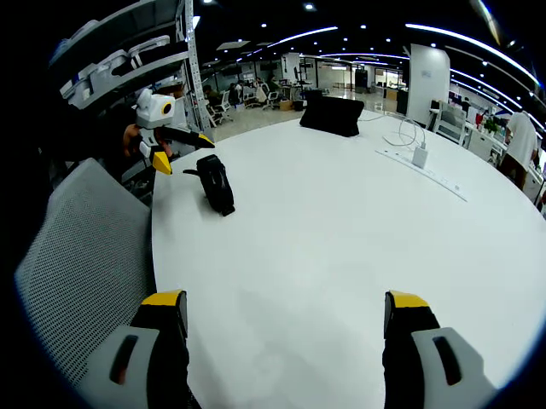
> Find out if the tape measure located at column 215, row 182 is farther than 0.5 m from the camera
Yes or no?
No.
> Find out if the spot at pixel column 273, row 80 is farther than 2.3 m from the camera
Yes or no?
Yes.
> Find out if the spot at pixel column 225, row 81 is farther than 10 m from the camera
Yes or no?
No.
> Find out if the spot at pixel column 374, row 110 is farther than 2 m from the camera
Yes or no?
Yes.
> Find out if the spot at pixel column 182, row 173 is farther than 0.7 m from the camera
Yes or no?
No.
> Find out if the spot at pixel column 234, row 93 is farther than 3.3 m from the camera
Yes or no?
Yes.
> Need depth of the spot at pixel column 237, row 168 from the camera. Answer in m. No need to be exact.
Approximately 0.4 m.
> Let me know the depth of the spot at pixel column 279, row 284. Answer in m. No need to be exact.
Approximately 0.2 m.
